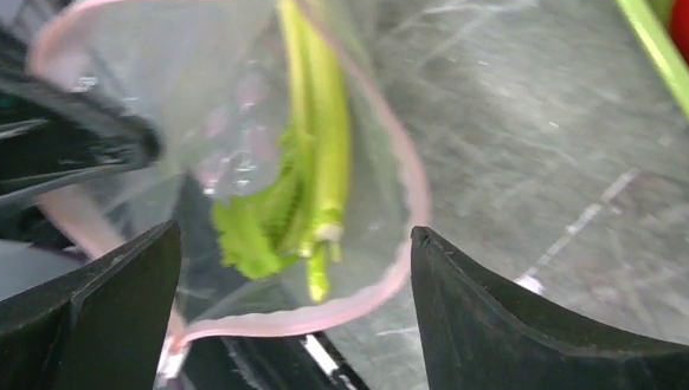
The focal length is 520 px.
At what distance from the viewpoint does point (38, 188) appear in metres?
0.177

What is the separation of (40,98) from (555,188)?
0.270m

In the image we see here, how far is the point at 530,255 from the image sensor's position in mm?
315

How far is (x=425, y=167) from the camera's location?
0.345 meters

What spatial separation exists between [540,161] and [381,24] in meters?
0.143

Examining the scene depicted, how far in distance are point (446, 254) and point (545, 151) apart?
8.66 inches

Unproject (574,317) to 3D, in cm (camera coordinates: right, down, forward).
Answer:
(3.7, 2.0, 8.7)

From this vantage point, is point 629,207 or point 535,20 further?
point 535,20

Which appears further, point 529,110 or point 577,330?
point 529,110

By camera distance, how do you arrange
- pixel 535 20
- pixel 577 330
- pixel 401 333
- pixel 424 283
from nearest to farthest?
pixel 577 330, pixel 424 283, pixel 535 20, pixel 401 333

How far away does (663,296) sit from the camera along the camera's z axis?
28.6 cm

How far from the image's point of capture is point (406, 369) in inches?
13.78

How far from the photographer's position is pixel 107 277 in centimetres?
9.7

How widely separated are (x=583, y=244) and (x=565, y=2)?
142mm

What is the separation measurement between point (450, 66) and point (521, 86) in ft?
0.154

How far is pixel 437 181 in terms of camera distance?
342mm

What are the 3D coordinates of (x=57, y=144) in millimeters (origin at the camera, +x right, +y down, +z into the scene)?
(-101, -18, 172)

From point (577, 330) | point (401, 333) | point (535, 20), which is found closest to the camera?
point (577, 330)

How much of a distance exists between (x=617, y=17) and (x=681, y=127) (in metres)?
0.070

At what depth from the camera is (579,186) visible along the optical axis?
30.4cm

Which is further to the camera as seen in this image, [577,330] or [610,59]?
[610,59]

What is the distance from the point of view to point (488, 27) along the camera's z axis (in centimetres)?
32.7

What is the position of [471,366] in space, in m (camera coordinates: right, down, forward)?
(0.022, 0.030, 0.092)
